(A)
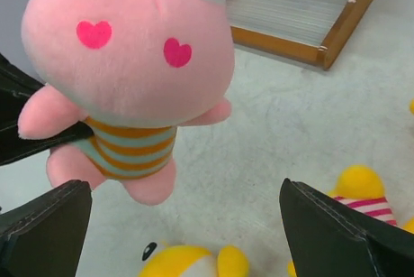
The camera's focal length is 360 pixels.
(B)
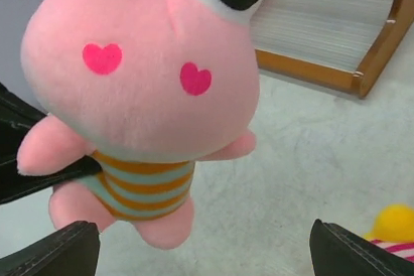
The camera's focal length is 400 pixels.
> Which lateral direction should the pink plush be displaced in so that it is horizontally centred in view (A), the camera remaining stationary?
right
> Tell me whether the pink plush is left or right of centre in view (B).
left
